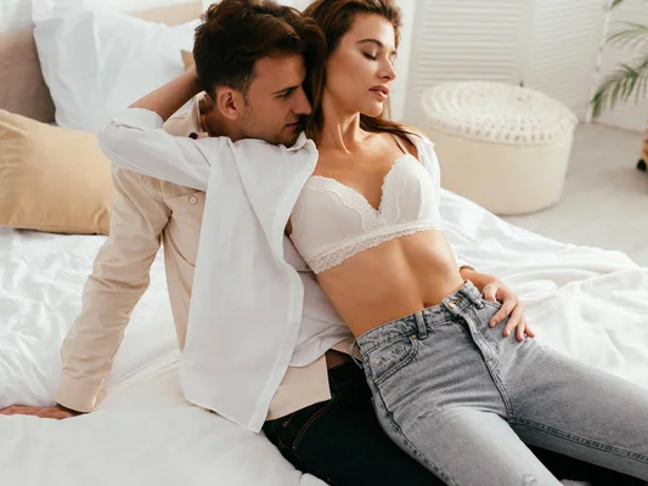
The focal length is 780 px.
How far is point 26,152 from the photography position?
2123 millimetres

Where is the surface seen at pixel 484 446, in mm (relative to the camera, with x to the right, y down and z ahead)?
(239, 303, 1167)

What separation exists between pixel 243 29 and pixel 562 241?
86.4 inches

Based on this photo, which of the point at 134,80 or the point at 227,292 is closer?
the point at 227,292

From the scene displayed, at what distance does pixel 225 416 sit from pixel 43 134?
1187mm

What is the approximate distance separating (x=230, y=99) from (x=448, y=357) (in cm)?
60

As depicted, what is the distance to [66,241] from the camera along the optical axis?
2.09 metres

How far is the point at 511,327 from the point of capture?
55.8 inches

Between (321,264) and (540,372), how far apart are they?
43 cm

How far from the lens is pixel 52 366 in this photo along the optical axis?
161 centimetres

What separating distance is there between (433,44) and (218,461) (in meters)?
3.06

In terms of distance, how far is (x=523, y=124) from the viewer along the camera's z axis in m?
3.25

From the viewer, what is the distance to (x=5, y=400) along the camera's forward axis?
1524mm

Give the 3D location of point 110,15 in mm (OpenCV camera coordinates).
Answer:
(-700, -746, 2559)

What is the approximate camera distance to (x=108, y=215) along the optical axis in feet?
7.01

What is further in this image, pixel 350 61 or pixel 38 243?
pixel 38 243

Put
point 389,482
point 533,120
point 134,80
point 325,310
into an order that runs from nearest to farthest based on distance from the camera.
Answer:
1. point 389,482
2. point 325,310
3. point 134,80
4. point 533,120

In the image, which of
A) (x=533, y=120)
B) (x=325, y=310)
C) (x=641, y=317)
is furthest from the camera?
(x=533, y=120)

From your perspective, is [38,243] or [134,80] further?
[134,80]

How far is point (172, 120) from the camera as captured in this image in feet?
4.92

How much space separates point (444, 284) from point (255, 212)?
37cm

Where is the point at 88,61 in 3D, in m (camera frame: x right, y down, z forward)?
(-0.74, -0.57, 2.46)

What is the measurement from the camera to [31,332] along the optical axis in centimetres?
172
